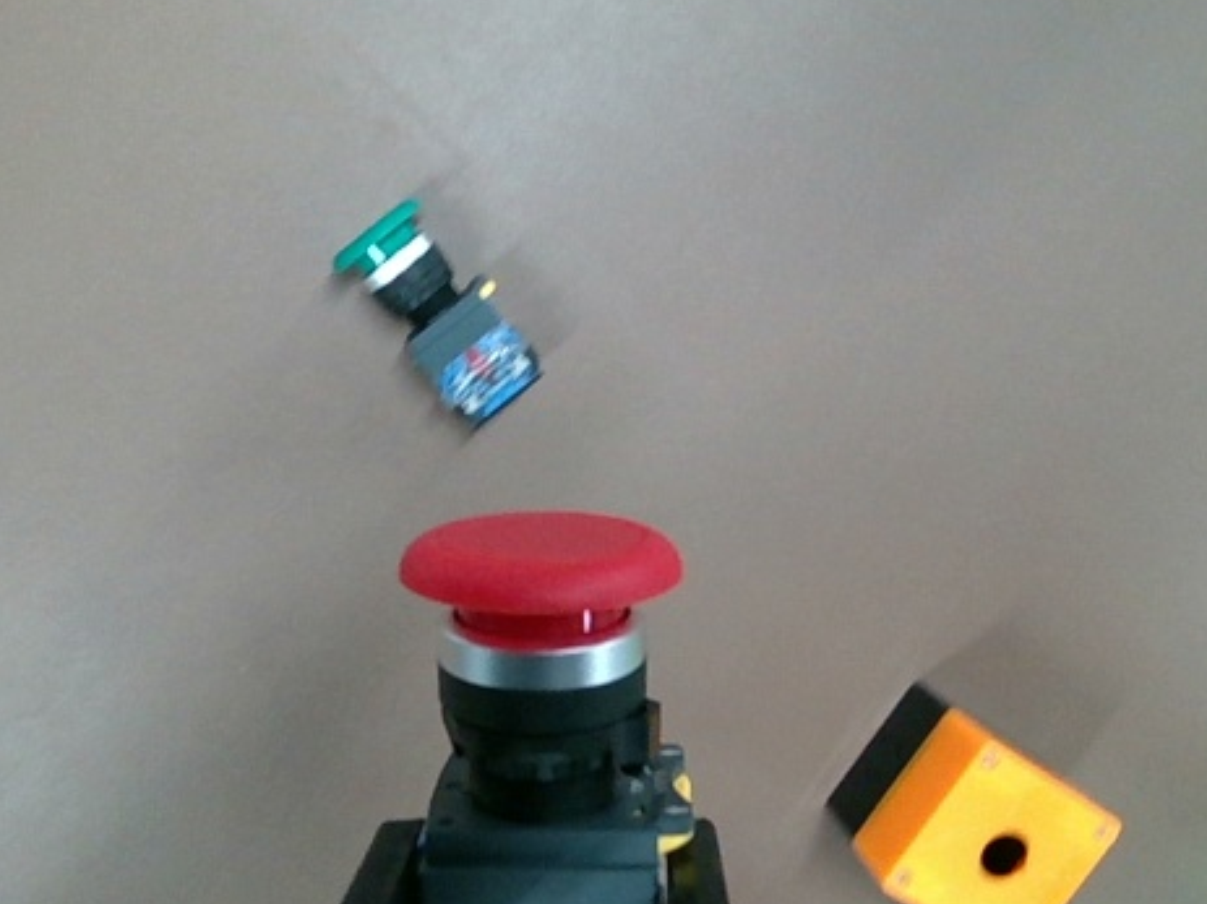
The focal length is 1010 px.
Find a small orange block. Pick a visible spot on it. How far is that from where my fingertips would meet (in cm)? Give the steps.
Where the fingertips would meet: at (544, 871), depth ≈ 16.4 cm
Small orange block: at (978, 837), depth ≈ 39.9 cm
Forward = object depth - fingertip depth = 39.9 - 16.4 = 23.5 cm
Right of the fingertips ≈ 15.7 cm
Down from the fingertips ≈ 7.3 cm
Distance = √(forward² + right² + down²) = √(23.5² + 15.7² + 7.3²) = 29.2 cm
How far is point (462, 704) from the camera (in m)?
0.14
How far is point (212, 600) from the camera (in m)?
0.39
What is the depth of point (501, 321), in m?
0.39
